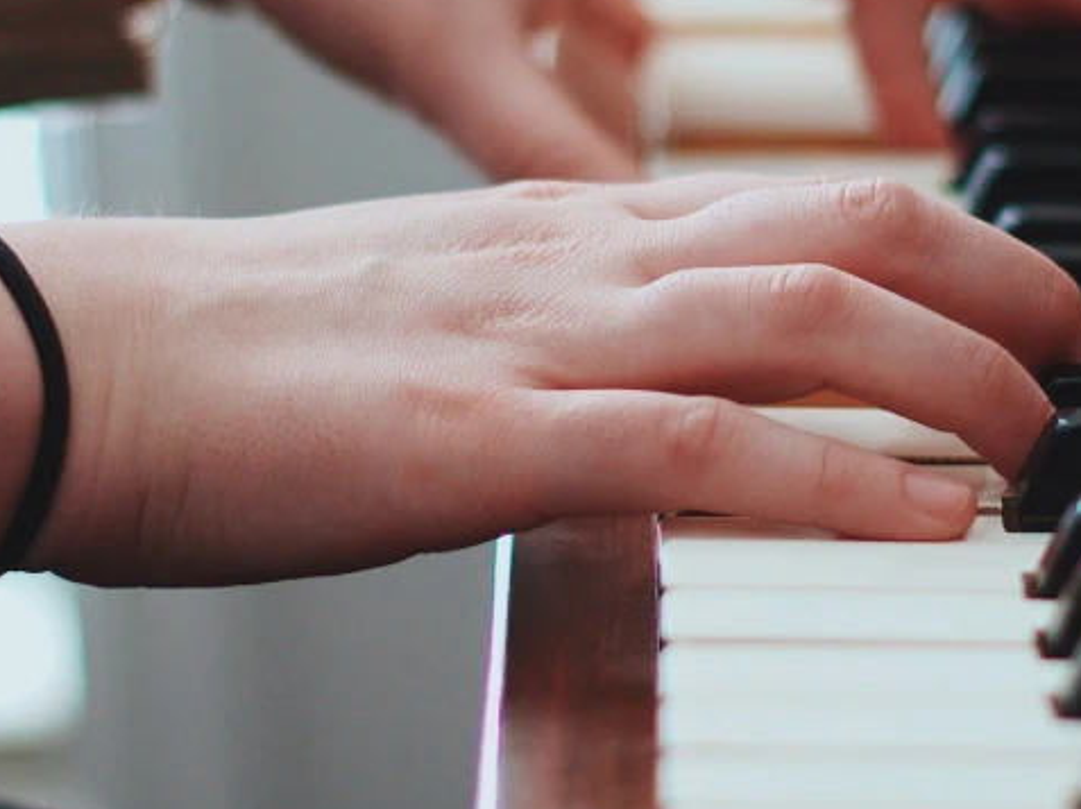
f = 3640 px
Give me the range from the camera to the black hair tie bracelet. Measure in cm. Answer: Maybe 51.6 cm.
